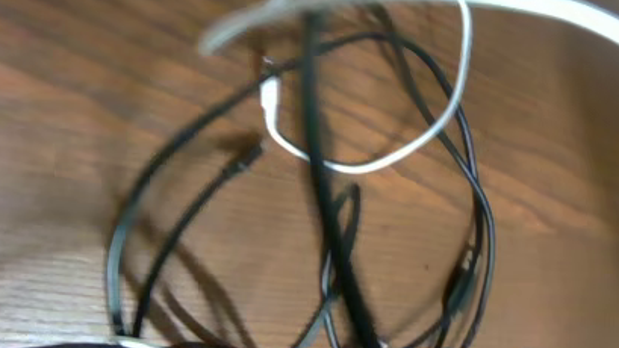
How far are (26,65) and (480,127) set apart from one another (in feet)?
0.802

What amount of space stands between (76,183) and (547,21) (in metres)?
0.307

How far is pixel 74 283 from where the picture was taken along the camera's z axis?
20.9 centimetres

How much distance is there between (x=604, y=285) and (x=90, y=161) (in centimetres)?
39.7

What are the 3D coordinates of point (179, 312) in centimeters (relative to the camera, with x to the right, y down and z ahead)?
(-6.0, 6.5, 23.0)

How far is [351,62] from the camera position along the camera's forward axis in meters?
0.263

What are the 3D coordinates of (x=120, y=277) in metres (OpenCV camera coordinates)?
(-0.082, 0.045, 0.218)

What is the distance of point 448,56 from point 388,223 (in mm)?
106

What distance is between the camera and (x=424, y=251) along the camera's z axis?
0.970 ft

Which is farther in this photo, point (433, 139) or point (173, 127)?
point (433, 139)

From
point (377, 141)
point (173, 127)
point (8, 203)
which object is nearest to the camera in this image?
point (8, 203)

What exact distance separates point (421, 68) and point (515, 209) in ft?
0.408

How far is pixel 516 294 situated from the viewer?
33.9cm

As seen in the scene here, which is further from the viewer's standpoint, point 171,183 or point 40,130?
point 171,183

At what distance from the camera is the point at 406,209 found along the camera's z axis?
0.942 ft

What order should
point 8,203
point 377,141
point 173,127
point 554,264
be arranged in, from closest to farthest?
1. point 8,203
2. point 173,127
3. point 377,141
4. point 554,264

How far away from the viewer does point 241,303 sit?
0.244 m

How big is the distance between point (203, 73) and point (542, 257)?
27.3 centimetres

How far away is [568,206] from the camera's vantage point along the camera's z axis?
359mm

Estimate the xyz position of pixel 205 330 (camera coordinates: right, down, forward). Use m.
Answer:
(-0.050, 0.075, 0.236)

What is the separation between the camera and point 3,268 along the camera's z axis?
198 mm

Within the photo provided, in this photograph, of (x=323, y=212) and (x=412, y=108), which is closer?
(x=323, y=212)

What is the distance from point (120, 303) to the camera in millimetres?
218
